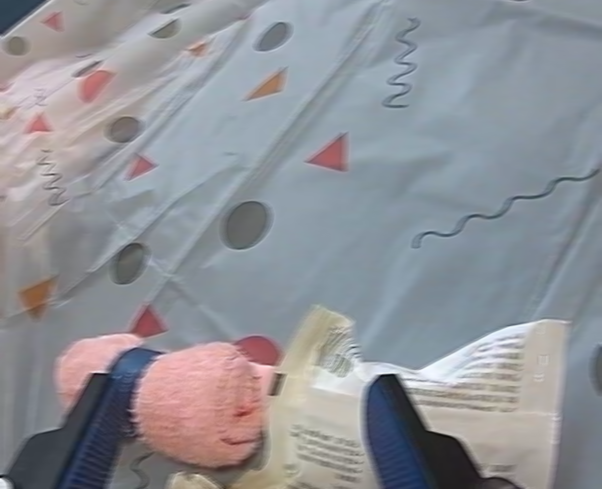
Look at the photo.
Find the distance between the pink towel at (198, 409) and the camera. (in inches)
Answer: Maybe 8.5 in.
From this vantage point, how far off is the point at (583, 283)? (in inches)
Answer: The point at (583, 283) sits about 7.4 in away.
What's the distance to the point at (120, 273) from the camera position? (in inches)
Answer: It's about 13.5 in away.
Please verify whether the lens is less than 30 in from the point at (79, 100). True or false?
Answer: True
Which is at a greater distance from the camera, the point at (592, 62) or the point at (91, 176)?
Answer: the point at (91, 176)
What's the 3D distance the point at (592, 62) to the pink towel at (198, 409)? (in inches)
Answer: About 9.8 in apart.
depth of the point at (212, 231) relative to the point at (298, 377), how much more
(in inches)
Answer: Estimated 4.3 in.
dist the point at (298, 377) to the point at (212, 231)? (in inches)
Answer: Approximately 5.3 in.
